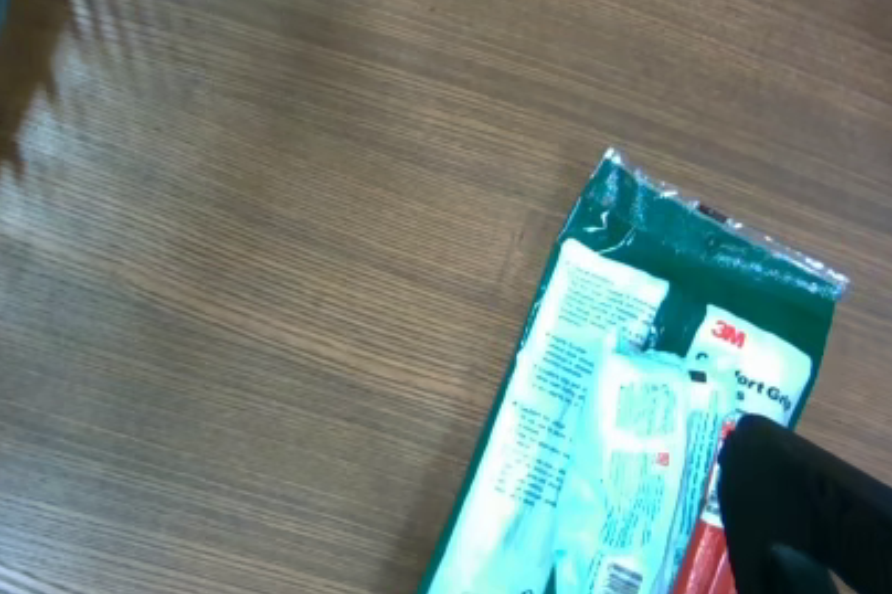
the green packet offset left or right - 145mm to the right
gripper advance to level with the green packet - 206mm
